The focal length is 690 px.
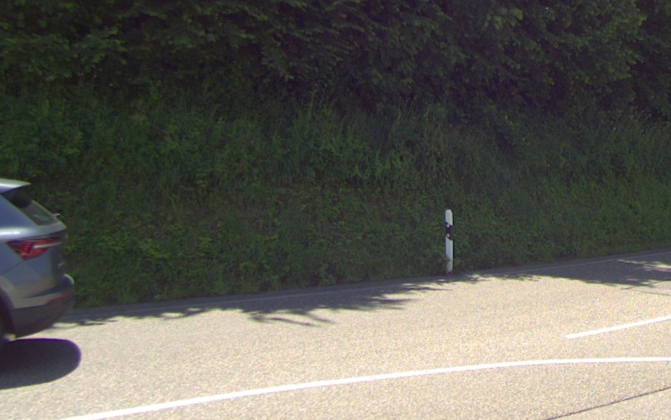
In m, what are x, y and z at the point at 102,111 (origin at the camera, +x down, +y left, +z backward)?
(-1.54, 3.66, -11.91)

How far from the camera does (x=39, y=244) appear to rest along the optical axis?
20.6ft

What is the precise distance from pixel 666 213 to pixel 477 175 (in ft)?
21.5

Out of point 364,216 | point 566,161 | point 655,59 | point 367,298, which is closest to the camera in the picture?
point 367,298

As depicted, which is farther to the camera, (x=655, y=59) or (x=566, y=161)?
(x=655, y=59)

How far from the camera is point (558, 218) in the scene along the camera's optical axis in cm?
1477

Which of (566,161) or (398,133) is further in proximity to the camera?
(566,161)

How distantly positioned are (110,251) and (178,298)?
2.84 metres

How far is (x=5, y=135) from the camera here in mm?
10753

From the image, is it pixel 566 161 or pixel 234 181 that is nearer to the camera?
pixel 234 181

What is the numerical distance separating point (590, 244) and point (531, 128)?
3.73 meters

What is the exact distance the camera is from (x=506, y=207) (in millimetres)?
14301

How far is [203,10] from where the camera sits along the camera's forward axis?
12162 mm

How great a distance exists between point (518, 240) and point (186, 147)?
21.3 ft

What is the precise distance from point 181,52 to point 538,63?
848 cm

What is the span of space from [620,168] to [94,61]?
12.9 metres

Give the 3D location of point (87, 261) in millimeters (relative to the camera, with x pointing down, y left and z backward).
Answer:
(411, 2057, -6344)

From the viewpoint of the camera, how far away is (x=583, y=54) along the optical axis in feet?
56.7

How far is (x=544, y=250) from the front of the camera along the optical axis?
13236mm

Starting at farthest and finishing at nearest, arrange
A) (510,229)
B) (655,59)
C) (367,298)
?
1. (655,59)
2. (510,229)
3. (367,298)

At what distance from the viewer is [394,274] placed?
11.0 metres

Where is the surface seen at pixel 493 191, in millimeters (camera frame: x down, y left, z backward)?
(-382, -3377, -14352)

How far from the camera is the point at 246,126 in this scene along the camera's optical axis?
490 inches
